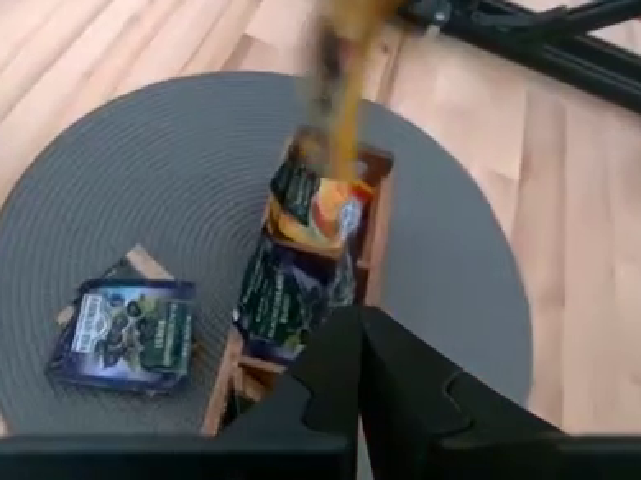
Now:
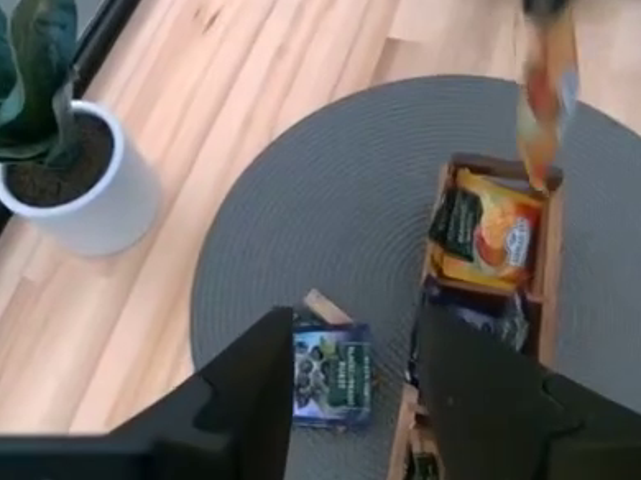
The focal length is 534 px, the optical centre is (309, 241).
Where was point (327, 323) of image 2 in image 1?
[148, 279]
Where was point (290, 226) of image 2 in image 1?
[120, 182]
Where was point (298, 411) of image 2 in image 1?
[104, 371]
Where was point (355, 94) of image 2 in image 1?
[206, 74]
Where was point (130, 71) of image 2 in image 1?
out of view
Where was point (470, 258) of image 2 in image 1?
[306, 223]
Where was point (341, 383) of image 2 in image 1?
[157, 343]
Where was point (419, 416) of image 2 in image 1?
[246, 367]
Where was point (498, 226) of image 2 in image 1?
[333, 198]
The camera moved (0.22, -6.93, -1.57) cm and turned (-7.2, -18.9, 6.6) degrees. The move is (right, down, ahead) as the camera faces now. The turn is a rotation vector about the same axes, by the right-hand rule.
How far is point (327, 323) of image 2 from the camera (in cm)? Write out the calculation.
Same point in image 1: (148, 279)
Lens distortion: small
Corrected for the turn = (148, 279) rotated by (7.2, 18.9, -6.6) degrees = (330, 219)
Shift in y = 219 - 323 = -104 px
Pixels from centre = 219 - 241 = -22 px
Depth = (focal length * move down - pixels from centre * move ahead) / shift = (534 * (-6.93) - (-22) * (-1.57)) / (-104) = (-3700.62 - 34.54) / (-104) = -3735.16 / (-104) = 35.9 cm
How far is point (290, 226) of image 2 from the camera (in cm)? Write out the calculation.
Same point in image 1: (120, 182)
Lens distortion: small
Corrected for the turn = (120, 182) rotated by (7.2, 18.9, -6.6) degrees = (293, 130)
Shift in y = 130 - 226 = -96 px
Pixels from centre = 130 - 241 = -111 px
Depth = (focal length * move down - pixels from centre * move ahead) / shift = (534 * (-6.93) - (-111) * (-1.57)) / (-96) = (-3700.62 - 174.27) / (-96) = -3874.89 / (-96) = 40.4 cm
